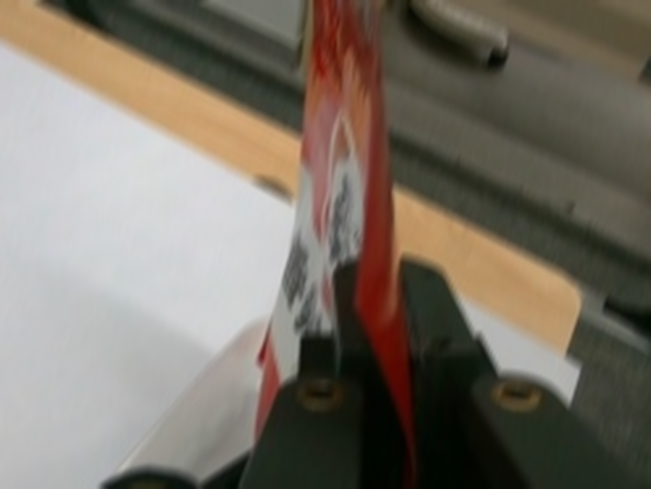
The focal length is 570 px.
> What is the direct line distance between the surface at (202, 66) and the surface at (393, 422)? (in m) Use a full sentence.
The estimated distance from the surface at (393, 422) to the surface at (202, 66) is 1.628 m.
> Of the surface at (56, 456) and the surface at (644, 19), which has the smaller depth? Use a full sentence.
Between the surface at (56, 456) and the surface at (644, 19), the one that comes first in depth is the surface at (56, 456).
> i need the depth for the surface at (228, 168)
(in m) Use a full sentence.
Measured from the camera, the surface at (228, 168) is 0.428 m away.
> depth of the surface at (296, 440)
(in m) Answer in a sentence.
The distance from the camera to the surface at (296, 440) comes out to 0.063 m.
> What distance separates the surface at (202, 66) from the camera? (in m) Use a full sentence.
Measured from the camera, the surface at (202, 66) is 1.583 m away.
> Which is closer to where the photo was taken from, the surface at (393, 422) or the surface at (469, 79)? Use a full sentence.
Weighing the surface at (393, 422) against the surface at (469, 79) for camera distance, the nearer is the surface at (393, 422).
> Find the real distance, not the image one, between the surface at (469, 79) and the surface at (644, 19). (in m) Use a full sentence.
The straight-line distance between the surface at (469, 79) and the surface at (644, 19) is 0.626 m.
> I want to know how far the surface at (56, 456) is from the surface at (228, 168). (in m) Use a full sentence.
In the real scene, the surface at (56, 456) and the surface at (228, 168) are separated by 0.229 m, point to point.
